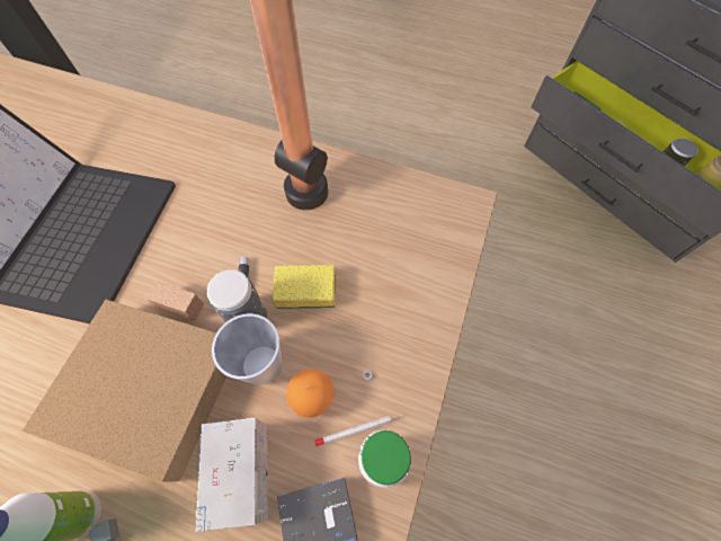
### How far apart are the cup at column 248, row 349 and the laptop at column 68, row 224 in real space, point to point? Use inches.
17.1 inches.

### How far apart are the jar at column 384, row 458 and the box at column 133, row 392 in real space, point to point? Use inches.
14.3 inches.

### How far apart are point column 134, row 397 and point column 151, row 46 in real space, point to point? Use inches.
81.7 inches.

